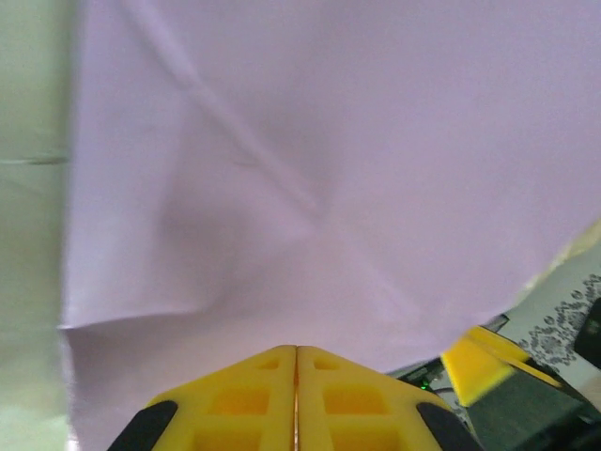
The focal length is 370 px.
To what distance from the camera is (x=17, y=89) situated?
2.11 inches

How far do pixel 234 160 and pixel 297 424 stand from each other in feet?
0.181

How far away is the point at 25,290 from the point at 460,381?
21.7 centimetres

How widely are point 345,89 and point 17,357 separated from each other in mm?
101

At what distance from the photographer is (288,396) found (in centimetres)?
6.6

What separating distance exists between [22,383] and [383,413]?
0.089m

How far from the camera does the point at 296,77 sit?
0.079m

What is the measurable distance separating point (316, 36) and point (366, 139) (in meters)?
0.037

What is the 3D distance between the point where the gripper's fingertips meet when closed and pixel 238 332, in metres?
0.036

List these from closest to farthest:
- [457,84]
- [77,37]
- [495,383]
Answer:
[77,37] → [457,84] → [495,383]

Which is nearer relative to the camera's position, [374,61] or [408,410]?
[408,410]

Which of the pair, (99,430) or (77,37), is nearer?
(77,37)

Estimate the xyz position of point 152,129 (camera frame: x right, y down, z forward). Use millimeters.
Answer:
(-27, -19, 69)

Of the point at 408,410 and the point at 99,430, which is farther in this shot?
the point at 99,430

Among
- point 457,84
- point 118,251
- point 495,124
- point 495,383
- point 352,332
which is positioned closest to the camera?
point 118,251

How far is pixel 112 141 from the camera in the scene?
6.6cm

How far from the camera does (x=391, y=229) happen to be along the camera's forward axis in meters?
0.144

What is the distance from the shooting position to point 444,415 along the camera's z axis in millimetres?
60

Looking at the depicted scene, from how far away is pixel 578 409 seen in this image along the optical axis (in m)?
0.193

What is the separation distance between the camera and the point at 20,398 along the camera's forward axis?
0.095m

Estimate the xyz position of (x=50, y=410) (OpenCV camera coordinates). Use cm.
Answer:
(-7.0, 5.2, 10.5)

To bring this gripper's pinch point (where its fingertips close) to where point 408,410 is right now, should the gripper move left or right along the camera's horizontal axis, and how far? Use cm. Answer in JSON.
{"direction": "right", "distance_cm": 1.8}

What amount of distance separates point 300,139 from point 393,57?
3.1cm

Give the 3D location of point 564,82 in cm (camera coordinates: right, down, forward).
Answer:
(10.4, -5.6, 14.0)

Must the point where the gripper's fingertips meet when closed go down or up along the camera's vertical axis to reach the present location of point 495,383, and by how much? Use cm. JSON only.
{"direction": "down", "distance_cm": 5.1}

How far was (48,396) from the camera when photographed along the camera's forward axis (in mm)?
101

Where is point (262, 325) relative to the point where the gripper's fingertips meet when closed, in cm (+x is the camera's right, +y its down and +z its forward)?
(-1.2, 0.0, 3.6)
